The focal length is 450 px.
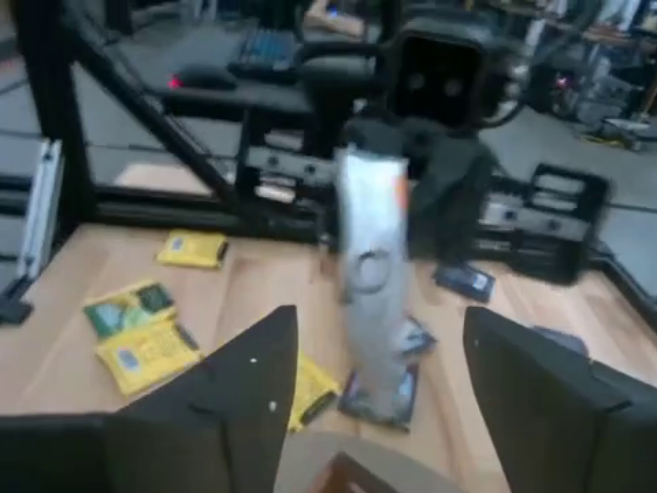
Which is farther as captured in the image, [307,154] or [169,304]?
[169,304]

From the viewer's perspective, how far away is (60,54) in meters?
0.46

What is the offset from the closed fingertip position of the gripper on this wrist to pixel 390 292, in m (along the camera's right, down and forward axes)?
(0.005, -0.005, 0.028)

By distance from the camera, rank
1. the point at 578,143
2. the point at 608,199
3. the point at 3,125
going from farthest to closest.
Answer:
the point at 578,143, the point at 3,125, the point at 608,199

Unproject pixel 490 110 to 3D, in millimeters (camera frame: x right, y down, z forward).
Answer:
(84, -71, 227)

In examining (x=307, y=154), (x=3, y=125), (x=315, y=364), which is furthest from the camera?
(x=3, y=125)

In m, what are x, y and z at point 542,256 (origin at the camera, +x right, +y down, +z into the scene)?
(0.109, 0.005, 0.220)

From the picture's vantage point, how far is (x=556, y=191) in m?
0.21

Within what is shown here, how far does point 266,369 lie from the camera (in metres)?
0.07

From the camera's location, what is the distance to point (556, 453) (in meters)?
0.07

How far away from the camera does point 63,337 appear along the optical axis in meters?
0.42

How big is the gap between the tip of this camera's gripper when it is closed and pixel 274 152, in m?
0.15

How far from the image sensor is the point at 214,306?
47.6 cm

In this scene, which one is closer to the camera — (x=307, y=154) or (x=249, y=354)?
(x=249, y=354)

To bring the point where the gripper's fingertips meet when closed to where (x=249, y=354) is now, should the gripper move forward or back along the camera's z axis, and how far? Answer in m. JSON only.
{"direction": "back", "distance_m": 0.032}

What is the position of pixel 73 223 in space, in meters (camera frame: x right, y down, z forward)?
(-0.315, -0.028, 0.557)

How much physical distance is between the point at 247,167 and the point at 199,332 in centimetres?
26.0

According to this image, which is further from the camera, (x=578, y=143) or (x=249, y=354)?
(x=578, y=143)

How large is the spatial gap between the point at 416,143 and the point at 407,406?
0.854ft

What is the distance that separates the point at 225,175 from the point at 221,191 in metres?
0.02

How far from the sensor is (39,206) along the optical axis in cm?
49.3

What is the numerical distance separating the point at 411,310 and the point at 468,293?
88 millimetres

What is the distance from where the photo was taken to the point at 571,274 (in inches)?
8.48

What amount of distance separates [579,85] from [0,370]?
5135mm

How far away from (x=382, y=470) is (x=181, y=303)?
0.860ft

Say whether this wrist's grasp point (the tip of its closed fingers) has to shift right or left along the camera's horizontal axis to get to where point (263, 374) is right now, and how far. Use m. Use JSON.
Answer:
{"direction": "left", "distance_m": 0.025}

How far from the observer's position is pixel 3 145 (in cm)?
252.0
